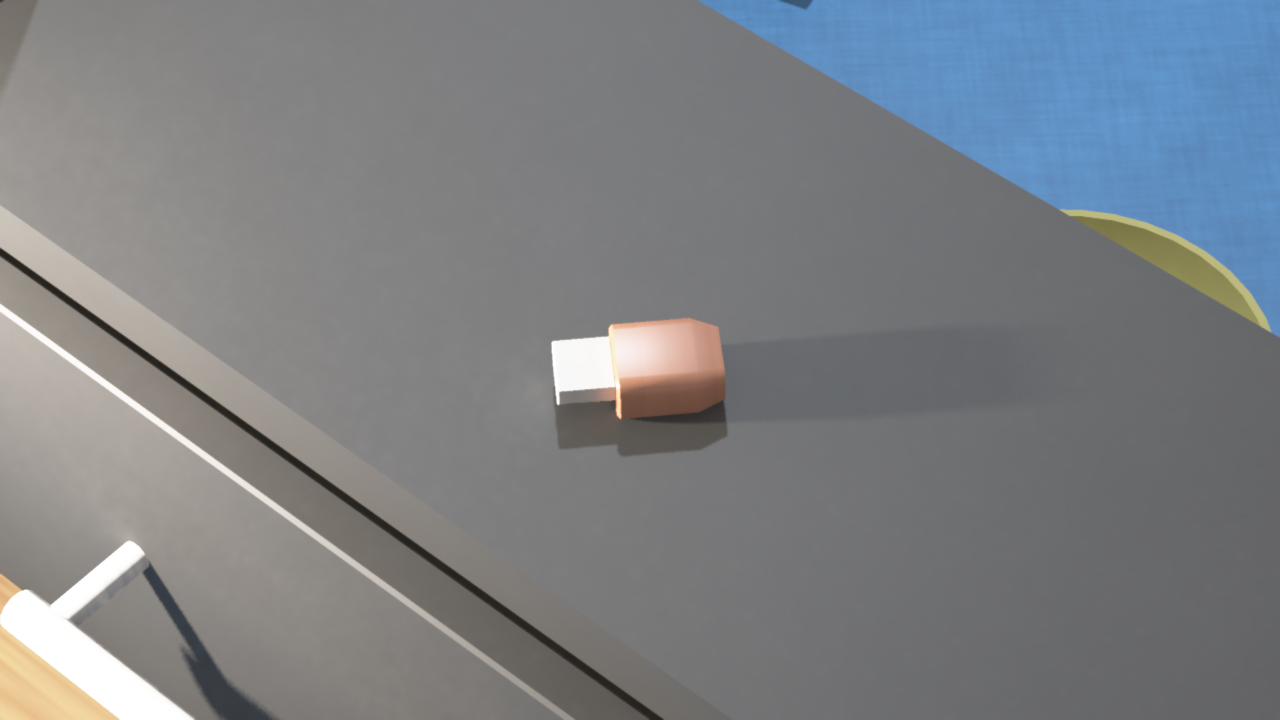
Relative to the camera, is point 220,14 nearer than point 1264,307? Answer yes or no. yes
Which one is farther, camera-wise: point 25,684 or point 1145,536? Point 25,684 sits farther back.
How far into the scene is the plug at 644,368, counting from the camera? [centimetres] It's about 68 cm away.
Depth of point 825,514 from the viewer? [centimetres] 67 cm or so.
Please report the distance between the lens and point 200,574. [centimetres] Somewhere near 76 cm.
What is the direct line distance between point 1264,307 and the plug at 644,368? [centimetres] About 51 cm apart.
